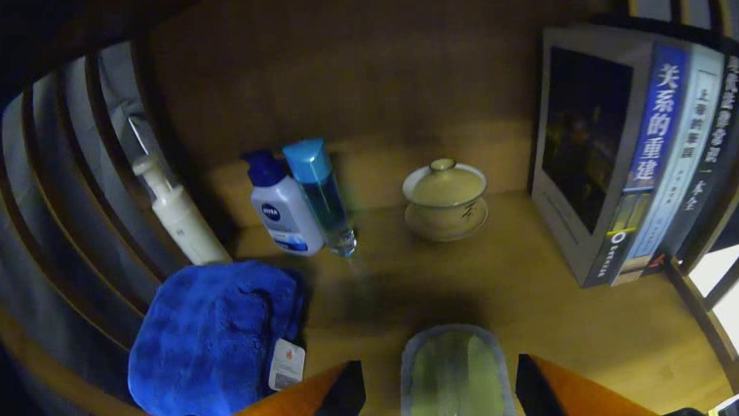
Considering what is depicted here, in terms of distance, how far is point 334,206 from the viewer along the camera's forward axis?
313mm

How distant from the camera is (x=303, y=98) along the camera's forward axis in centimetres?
32.6

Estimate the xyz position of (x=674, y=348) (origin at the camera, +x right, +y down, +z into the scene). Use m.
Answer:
(0.251, 0.132, 0.148)

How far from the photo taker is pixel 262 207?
0.322 meters

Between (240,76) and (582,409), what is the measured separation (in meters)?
0.408

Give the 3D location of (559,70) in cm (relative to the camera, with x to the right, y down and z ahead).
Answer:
(16.2, -15.3, 23.0)

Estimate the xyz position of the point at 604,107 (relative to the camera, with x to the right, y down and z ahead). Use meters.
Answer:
(0.162, -0.091, 0.174)

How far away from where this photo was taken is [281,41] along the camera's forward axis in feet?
0.929

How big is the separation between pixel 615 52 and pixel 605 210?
0.464 ft

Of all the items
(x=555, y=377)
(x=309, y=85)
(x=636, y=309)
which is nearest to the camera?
(x=555, y=377)

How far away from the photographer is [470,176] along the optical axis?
314 millimetres

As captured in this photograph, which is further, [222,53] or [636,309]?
[222,53]

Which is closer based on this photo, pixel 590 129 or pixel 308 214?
pixel 590 129

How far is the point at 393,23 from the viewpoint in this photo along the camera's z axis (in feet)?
0.881

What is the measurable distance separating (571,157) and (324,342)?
294 millimetres

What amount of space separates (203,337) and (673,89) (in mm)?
385

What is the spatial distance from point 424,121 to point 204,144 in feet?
0.895

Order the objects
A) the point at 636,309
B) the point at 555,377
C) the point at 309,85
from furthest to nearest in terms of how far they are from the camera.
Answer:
the point at 309,85, the point at 636,309, the point at 555,377

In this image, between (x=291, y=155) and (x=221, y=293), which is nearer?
(x=221, y=293)

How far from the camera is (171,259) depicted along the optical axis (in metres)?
0.320

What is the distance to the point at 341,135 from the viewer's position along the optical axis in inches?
13.91

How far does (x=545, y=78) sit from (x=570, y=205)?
5.99 inches

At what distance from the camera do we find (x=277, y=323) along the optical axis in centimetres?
23.3
